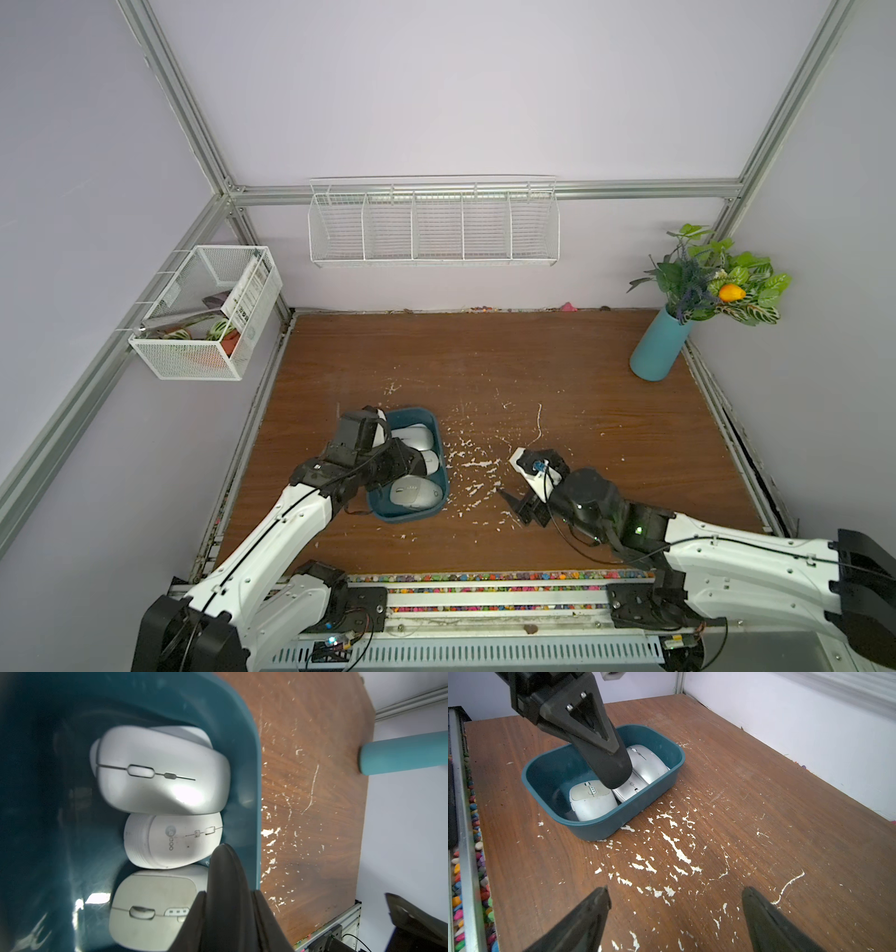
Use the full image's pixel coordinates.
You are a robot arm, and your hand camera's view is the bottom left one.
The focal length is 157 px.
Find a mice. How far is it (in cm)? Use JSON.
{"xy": [169, 839], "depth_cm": 13.2}
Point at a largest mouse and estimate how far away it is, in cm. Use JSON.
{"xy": [159, 774], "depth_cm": 11.3}
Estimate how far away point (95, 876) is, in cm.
12.8
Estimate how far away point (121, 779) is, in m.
0.102
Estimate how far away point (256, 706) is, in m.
0.229
